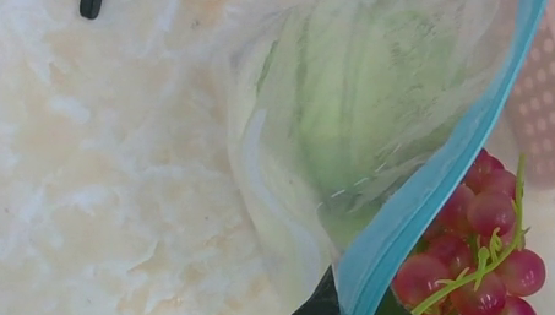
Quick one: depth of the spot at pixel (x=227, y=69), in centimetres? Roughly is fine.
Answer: 37
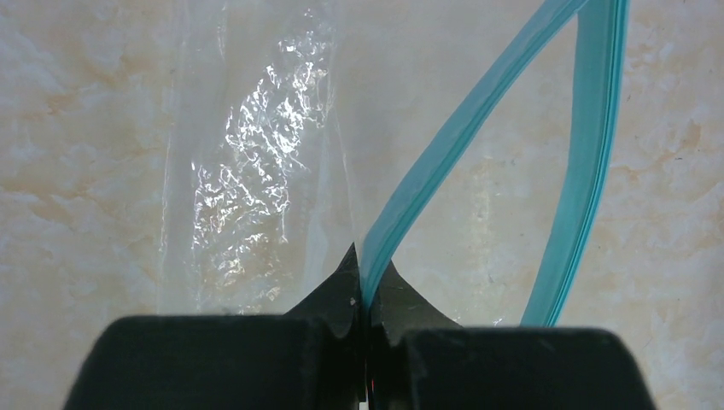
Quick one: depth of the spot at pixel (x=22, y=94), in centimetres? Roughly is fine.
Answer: 24
